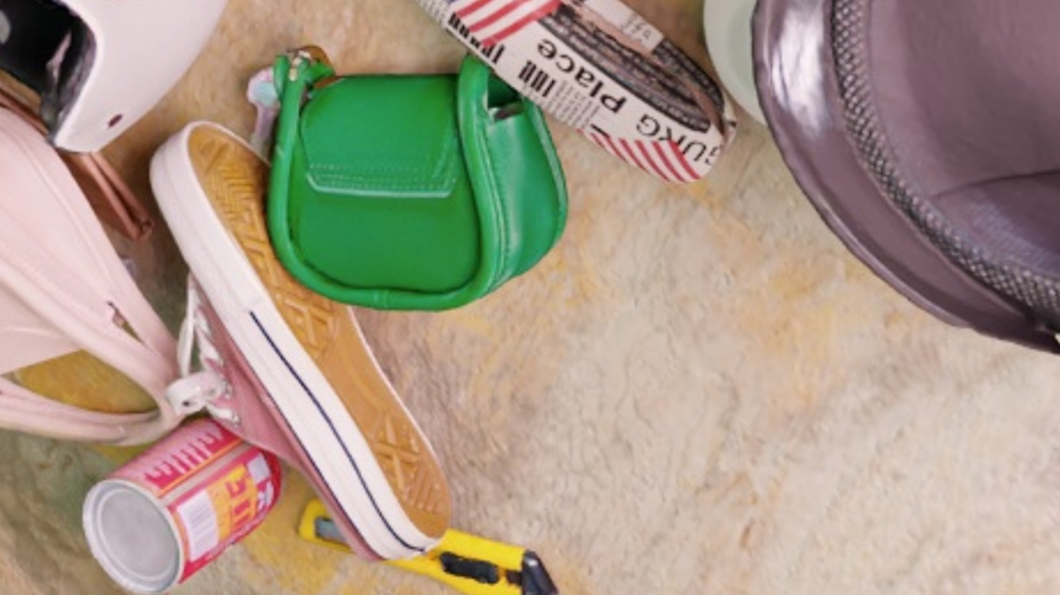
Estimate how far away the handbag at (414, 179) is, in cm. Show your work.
Edges: (266, 190), (567, 190)
Actual size ≈ 13.7 cm
Size in pixels = 567 - 266 = 301 px
Focal length ≈ 2110 px
Depth = focal length × actual size / size in pixels = 2110 × 13.7 / 301 = 96.0 cm
